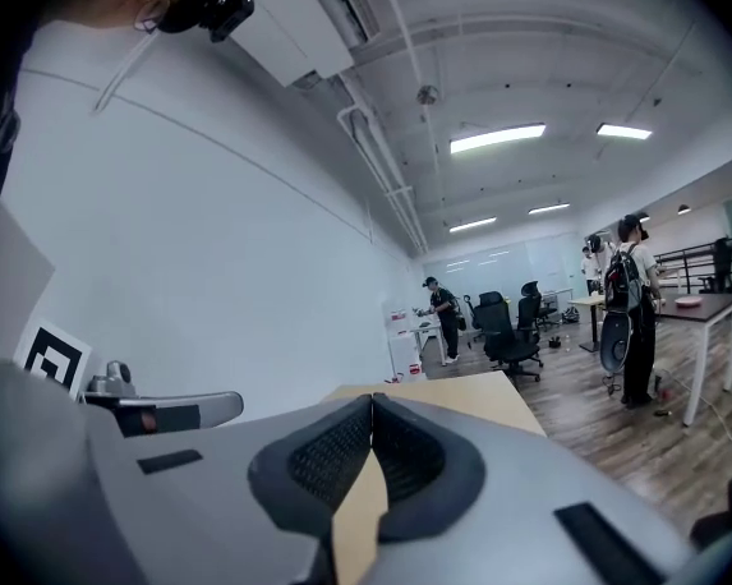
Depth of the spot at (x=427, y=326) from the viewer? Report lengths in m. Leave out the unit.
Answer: 3.12
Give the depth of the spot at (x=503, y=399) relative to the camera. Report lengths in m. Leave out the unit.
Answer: 0.59
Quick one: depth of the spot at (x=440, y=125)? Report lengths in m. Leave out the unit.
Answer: 2.08
